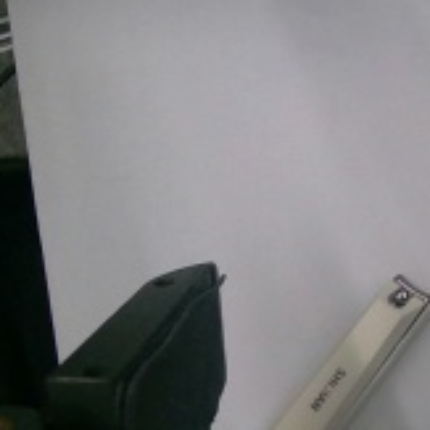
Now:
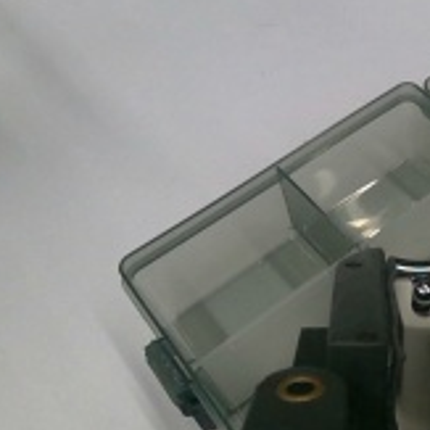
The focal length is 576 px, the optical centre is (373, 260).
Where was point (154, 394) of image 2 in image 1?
out of view
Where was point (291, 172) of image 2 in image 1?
out of view
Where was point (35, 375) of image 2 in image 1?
out of view
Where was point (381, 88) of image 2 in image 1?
out of view
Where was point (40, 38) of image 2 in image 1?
out of view
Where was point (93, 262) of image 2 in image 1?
out of view
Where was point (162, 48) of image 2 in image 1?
out of view
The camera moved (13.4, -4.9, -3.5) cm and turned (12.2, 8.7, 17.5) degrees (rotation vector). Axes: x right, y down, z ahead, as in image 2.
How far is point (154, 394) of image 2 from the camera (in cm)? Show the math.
Match in image 1: out of view, so can't triangulate
Depth by eye ≈ 20.8 cm
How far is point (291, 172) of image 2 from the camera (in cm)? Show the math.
Match in image 1: out of view, so can't triangulate
Depth by eye ≈ 21.3 cm
